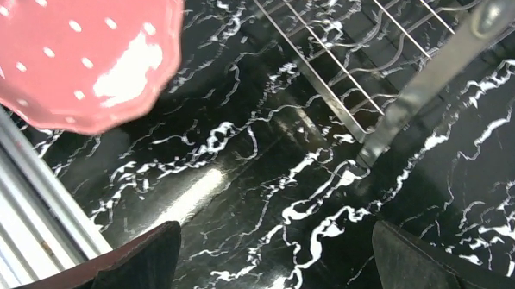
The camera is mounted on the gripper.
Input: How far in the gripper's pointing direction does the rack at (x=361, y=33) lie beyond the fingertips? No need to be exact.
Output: Approx. 34 centimetres.
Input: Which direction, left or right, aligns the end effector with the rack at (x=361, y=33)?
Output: From what I can see, right.
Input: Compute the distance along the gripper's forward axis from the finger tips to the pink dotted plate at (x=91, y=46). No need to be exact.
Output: The pink dotted plate is 22 centimetres ahead.
